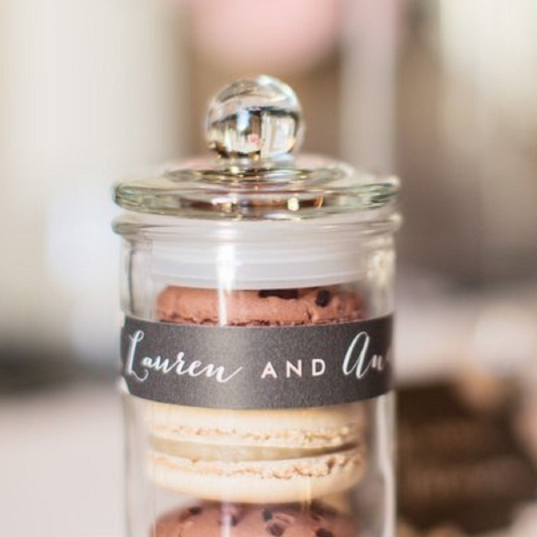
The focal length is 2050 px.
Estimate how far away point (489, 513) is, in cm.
51.8
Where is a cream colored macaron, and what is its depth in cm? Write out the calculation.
Position in the image: (256, 451)
Opposite edges: (150, 451), (365, 451)
Size in the image = 365 − 150 = 215 px
Physical size ≈ 4.3 cm
Depth = focal length × physical size ÷ size in the image = 2050 × 4.3 ÷ 215 = 41.0 cm
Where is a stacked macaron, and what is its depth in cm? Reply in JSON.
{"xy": [254, 483], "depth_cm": 40.4}
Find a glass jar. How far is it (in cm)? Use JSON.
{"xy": [258, 396], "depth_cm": 40.4}
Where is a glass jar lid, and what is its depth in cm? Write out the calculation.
Position in the image: (255, 167)
Opposite edges: (116, 186), (392, 176)
Size in the image = √((392 − 116)² + (186 − 176)²) = 276 px
Physical size ≈ 5.5 cm
Depth = focal length × physical size ÷ size in the image = 2050 × 5.5 ÷ 276 = 40.9 cm
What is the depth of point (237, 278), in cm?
40.8
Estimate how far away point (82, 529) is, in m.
0.51
